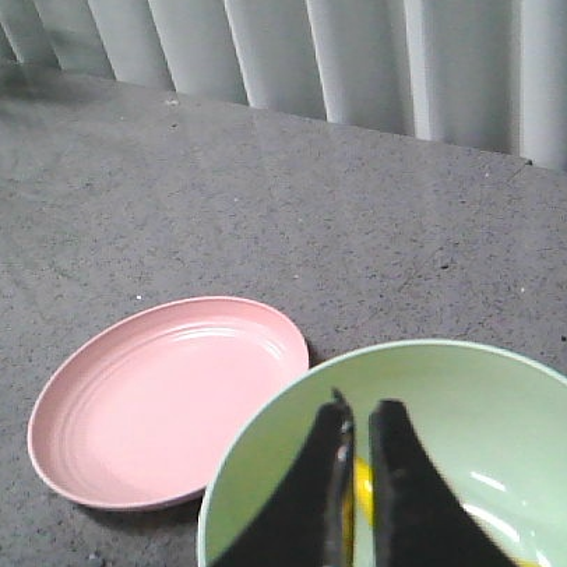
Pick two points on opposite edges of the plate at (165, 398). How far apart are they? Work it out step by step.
Real span ~ 18.8 cm
Edge pixels: (70, 499), (242, 299)
Apparent span = sqrt((242 - 70)**2 + (499 - 299)**2) = 264 px
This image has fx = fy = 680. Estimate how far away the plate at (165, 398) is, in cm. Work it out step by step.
Distance from the camera = focal length * real span / apparent span = 680 * 18.8 / 264 = 48.4 cm
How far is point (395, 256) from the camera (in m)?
0.614
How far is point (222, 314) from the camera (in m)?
0.549
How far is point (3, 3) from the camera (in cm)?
124.4
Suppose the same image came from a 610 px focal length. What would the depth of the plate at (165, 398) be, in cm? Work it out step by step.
Distance from the camera = focal length * real span / apparent span = 610 * 18.8 / 264 = 43.4 cm
